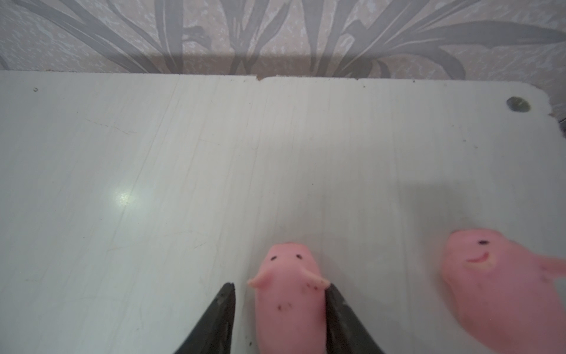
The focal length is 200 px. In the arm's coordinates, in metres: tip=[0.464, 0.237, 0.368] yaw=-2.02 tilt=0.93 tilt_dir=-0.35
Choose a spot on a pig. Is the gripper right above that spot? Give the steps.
Pig: pixel (288, 294)
Spot straight below the gripper: (273, 292)
Offset right in the picture ~ 0.008 m
Offset up in the picture ~ 0.000 m
Picture right, in the arm's axes = (cos(yaw), sin(yaw)) = (cos(-2.02), sin(-2.02)) = (-0.434, -0.901)
Picture up, in the arm's axes = (-sin(yaw), cos(yaw)) = (0.901, -0.434)
Move = offset right * picture right + offset up * picture up = 0.008 * (-0.434, -0.901) + 0.000 * (0.901, -0.434) = (-0.003, -0.007) m
Target = tip + move = (0.464, 0.237) + (-0.003, -0.007) = (0.461, 0.230) m
Distance to move = sqrt((-0.003)**2 + (-0.007)**2) = 0.008 m
Lined up (within 0.02 m)? 0.008 < 0.02, so yes
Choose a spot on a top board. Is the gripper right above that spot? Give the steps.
Top board: pixel (154, 154)
Spot straight below the gripper: (273, 292)
Offset right in the picture ~ -0.087 m
Offset up in the picture ~ 0.082 m
Picture right, in the arm's axes = (cos(yaw), sin(yaw)) = (cos(-2.02), sin(-2.02)) = (-0.434, -0.901)
Picture up, in the arm's axes = (-sin(yaw), cos(yaw)) = (0.901, -0.434)
Move = offset right * picture right + offset up * picture up = -0.087 * (-0.434, -0.901) + 0.082 * (0.901, -0.434) = (0.112, 0.043) m
Target = tip + move = (0.464, 0.237) + (0.112, 0.043) = (0.576, 0.280) m
Distance to move = sqrt(0.112**2 + 0.043**2) = 0.120 m
Lined up (within 0.02 m)? 0.120 >= 0.02, so no
